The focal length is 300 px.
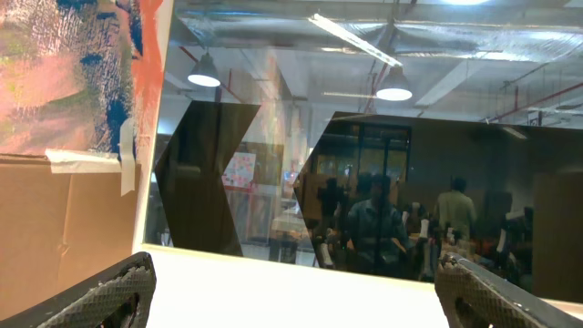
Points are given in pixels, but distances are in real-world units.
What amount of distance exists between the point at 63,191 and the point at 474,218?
3.025 feet

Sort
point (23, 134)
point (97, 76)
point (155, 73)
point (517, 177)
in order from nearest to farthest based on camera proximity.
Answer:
point (23, 134) → point (97, 76) → point (517, 177) → point (155, 73)

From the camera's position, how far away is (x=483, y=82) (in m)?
0.752

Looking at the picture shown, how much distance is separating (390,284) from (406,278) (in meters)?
0.045

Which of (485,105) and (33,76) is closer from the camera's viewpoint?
(33,76)

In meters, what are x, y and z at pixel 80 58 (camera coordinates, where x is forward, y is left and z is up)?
(0.595, 0.432, 0.215)

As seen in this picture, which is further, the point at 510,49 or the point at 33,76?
the point at 510,49

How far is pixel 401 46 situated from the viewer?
77.0 centimetres

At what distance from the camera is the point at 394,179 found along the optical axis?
764 millimetres

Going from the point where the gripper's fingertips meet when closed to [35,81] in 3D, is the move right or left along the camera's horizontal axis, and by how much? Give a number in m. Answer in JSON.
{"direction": "left", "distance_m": 0.452}

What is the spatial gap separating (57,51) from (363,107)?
0.671 meters

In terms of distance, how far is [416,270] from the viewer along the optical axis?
2.436 feet

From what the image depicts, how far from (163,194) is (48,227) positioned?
30.2 centimetres

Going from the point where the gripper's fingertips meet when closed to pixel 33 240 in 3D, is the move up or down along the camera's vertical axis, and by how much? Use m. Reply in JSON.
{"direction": "down", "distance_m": 0.103}

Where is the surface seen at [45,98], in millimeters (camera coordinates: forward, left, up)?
(533, 452, 120)

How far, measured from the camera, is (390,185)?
0.765m

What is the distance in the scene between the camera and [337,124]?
0.788 meters

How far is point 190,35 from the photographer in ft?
2.743

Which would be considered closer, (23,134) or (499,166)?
(23,134)

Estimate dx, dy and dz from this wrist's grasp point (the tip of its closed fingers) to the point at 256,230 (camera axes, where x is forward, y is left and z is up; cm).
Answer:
(70.2, 9.8, -14.3)

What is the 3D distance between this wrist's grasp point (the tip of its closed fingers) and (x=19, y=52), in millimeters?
639

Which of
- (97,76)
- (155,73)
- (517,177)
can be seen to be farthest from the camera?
(155,73)

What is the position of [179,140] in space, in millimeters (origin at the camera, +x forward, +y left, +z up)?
(838, 322, 67)

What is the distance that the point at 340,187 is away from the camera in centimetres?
77.9

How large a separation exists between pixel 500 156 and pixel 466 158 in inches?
3.24

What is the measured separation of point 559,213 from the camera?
71.4cm

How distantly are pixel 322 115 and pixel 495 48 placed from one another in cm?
47.1
